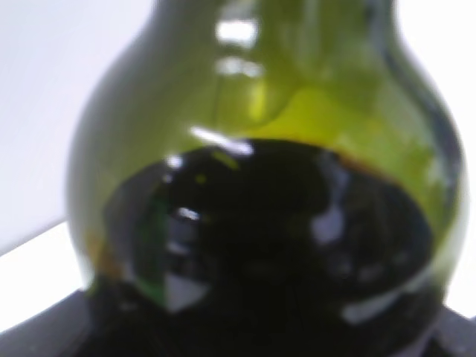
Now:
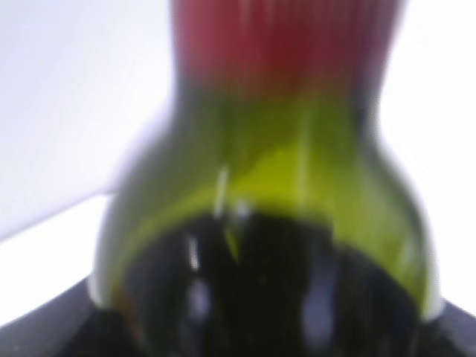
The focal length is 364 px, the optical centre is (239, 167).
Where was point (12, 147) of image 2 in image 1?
[24, 174]
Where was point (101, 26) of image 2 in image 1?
[101, 51]
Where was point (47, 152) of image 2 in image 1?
[57, 175]
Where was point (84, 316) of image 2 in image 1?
on the gripper
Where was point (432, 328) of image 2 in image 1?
on the gripper
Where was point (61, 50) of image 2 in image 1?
[65, 79]
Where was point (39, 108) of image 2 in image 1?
[48, 135]
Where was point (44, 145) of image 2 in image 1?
[54, 169]
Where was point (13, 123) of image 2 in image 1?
[23, 152]
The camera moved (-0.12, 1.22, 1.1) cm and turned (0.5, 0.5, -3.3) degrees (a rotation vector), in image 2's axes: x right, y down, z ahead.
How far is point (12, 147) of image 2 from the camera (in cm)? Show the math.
In image 1: (24, 174)
Lens distortion: small
Corrected for the turn = (24, 174) rotated by (-0.5, -0.5, 3.3) degrees = (20, 165)
Shift in y = 165 − 147 = 18 px
Pixels from centre = 165 − 167 = -2 px
Depth = (focal length × move down − pixels from centre × move ahead) / shift = (364 × 1.22 − (-2) × 1.1) / 18 = (444.08 − (-2.2)) / 18 = 446.28 / 18 = 24.8 cm
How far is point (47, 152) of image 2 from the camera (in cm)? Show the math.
In image 1: (57, 175)
Lens distortion: small
Corrected for the turn = (57, 175) rotated by (-0.5, -0.5, 3.3) degrees = (53, 168)
Shift in y = 168 − 152 = 16 px
Pixels from centre = 168 − 167 = 1 px
Depth = (focal length × move down − pixels from centre × move ahead) / shift = (364 × 1.22 − 1 × 1.1) / 16 = (444.08 − 1.1) / 16 = 442.98 / 16 = 27.7 cm
